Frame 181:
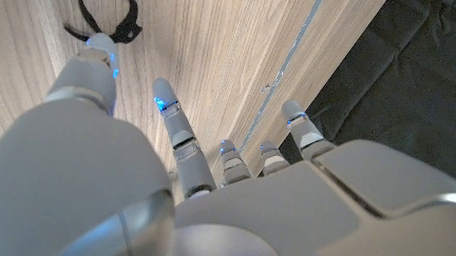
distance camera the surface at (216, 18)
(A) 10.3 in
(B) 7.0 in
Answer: A
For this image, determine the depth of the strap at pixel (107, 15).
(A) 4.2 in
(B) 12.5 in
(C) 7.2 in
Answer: C
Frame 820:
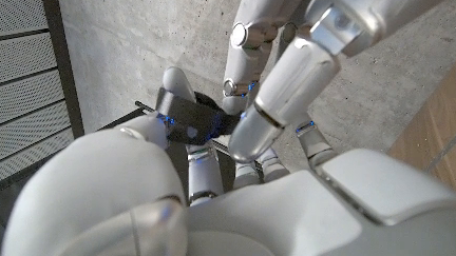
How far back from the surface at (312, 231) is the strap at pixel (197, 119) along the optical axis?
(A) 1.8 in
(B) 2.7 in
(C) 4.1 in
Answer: B
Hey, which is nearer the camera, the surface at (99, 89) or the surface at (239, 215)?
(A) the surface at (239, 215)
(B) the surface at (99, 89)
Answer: A
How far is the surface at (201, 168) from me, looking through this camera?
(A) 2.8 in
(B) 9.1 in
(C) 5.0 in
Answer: C
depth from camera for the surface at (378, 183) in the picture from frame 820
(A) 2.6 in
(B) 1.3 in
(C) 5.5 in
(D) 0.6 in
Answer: A
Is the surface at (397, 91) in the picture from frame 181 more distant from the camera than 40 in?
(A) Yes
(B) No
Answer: B
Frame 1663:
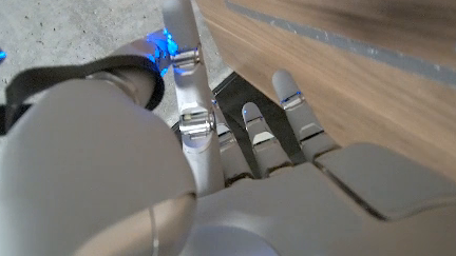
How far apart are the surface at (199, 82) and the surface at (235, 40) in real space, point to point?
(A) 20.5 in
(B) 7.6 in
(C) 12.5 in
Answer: A
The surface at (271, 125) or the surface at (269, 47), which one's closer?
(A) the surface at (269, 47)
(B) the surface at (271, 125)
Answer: A
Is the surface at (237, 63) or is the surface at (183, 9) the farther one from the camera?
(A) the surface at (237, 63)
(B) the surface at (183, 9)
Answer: A
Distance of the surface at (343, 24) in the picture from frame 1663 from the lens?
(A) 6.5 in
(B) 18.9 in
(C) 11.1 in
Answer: C
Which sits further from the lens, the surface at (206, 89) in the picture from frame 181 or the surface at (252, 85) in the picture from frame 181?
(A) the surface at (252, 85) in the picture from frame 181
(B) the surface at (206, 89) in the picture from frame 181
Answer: A
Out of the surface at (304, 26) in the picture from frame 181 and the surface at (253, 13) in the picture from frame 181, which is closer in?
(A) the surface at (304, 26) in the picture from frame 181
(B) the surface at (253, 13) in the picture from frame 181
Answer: B
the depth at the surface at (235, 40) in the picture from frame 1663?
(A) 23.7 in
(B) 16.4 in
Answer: A
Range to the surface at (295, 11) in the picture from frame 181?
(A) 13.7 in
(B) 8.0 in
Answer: A
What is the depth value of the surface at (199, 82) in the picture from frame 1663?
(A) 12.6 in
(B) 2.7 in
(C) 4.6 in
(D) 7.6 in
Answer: C
